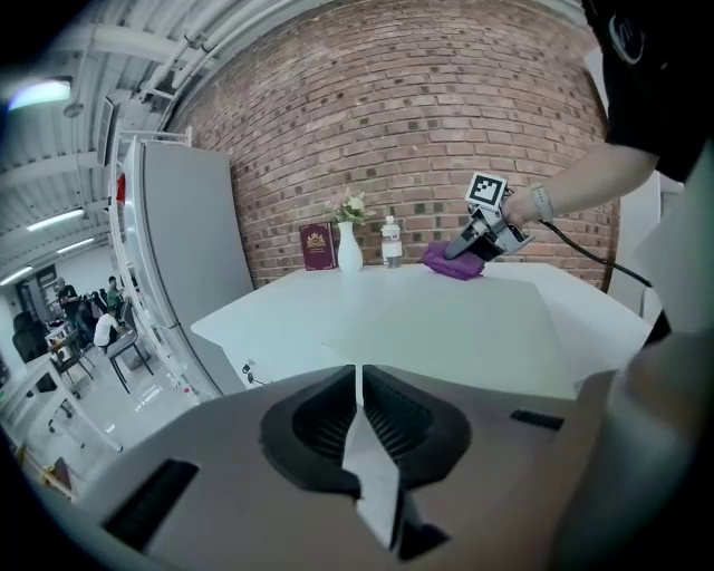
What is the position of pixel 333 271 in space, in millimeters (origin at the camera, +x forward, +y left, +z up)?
(750, 107, 52)

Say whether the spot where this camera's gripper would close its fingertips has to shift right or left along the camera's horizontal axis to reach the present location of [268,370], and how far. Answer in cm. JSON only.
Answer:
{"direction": "left", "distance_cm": 22.7}

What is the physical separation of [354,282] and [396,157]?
1.765ft

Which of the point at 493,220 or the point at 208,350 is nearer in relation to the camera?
the point at 493,220

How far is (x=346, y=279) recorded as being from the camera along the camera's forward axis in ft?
2.022

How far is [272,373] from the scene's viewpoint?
1.173ft

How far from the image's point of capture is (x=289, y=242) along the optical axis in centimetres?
86.7

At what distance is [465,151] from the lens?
0.496 metres

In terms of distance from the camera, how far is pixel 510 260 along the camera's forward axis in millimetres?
585

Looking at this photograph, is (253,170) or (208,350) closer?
(208,350)

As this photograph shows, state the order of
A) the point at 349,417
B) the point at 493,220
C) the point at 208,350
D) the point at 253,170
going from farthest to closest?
the point at 253,170
the point at 208,350
the point at 493,220
the point at 349,417

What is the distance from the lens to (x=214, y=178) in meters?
0.663

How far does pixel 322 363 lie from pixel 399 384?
0.186 metres

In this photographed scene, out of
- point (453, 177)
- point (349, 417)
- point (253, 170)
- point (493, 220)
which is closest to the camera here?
point (349, 417)

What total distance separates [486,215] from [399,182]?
0.472 metres

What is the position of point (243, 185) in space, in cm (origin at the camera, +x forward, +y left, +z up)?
(82.3, 68.1, 58.9)

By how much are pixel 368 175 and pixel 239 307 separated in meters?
0.707

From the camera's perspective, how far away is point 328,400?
75 millimetres

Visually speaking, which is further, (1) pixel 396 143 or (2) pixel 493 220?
(1) pixel 396 143

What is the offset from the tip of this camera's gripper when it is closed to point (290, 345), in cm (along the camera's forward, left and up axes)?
(17.8, 12.9, -6.1)

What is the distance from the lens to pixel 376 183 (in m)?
0.647

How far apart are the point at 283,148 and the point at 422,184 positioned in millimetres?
703

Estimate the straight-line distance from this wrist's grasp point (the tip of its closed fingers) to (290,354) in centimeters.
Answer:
20.9

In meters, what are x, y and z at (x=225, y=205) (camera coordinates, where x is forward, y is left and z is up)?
(0.759, 0.734, 0.435)

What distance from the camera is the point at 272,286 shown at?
66.2 cm

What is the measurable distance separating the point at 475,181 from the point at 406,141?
1.585 ft

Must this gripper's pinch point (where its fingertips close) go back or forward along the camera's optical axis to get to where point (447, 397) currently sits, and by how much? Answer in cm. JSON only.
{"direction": "back", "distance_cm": 5.0}
